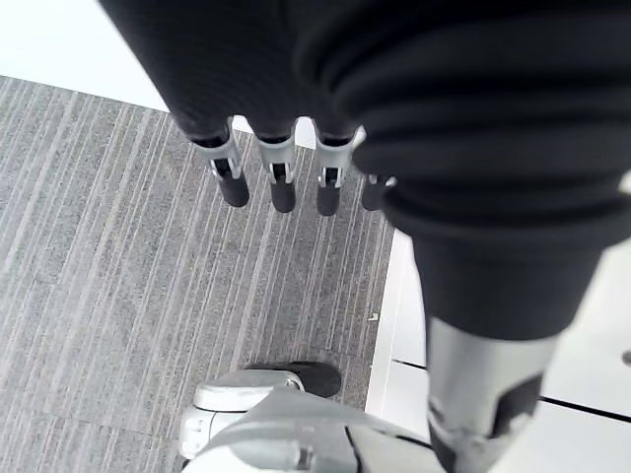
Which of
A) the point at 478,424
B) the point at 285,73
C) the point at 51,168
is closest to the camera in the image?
the point at 285,73

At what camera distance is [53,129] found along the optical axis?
646 mm

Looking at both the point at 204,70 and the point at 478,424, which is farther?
the point at 478,424

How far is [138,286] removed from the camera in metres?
0.595

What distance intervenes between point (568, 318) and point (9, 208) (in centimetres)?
89.1

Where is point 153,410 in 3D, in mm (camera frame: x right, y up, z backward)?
(-323, -311, -555)

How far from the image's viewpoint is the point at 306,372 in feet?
1.870

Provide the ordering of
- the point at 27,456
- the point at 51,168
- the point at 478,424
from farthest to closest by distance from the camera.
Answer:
the point at 51,168 → the point at 27,456 → the point at 478,424

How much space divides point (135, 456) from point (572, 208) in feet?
2.423

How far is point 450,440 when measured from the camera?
0.101 meters

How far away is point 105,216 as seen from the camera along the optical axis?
2.024ft

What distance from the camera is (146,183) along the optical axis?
0.639 m

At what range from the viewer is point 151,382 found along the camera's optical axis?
0.563 metres

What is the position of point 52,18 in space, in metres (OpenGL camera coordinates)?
(-0.446, 0.367, -0.472)

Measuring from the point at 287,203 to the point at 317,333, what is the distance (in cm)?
44.5

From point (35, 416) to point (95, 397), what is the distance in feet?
0.362

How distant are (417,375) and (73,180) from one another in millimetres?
775

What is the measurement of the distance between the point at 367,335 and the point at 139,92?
701 mm

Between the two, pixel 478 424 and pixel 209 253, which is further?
pixel 209 253

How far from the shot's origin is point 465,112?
46 millimetres

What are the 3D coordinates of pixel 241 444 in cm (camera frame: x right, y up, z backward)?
(-4.6, -10.7, -15.9)

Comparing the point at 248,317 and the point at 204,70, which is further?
the point at 248,317

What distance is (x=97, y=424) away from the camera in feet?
1.777
